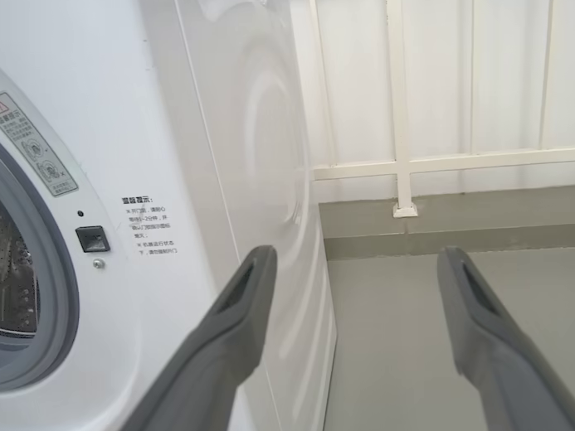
depth to the white railing at (559, 150): 1.07 m
lens-to-spot at pixel (166, 302) distance: 0.32 m
direct distance the spot at pixel (168, 274)–the white railing at (559, 150): 1.16 m
the spot at pixel (168, 274) depth estimate: 0.31 m
estimated depth of the spot at pixel (289, 297): 0.51 m
larger camera distance the spot at pixel (424, 81) or the spot at pixel (85, 407): The spot at pixel (424, 81)
